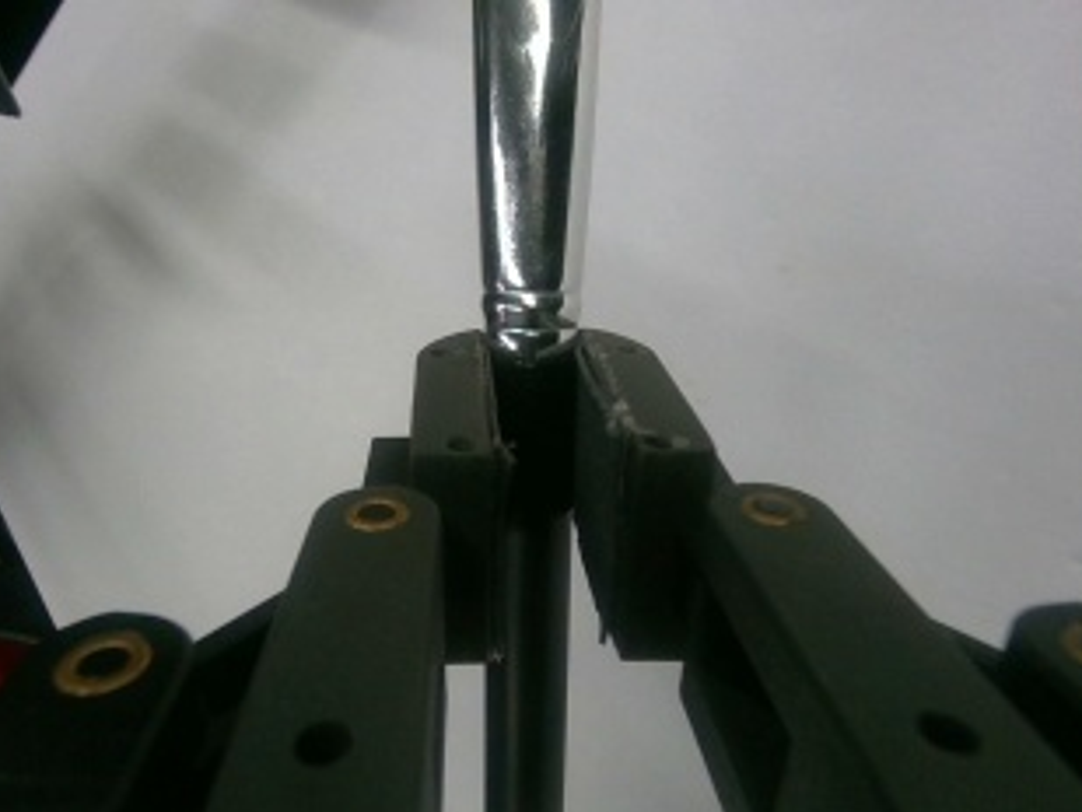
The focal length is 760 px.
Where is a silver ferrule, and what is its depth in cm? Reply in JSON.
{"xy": [541, 271], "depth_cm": 8.0}
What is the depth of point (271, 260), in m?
0.28
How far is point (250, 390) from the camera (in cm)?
26.6
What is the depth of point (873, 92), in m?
0.17
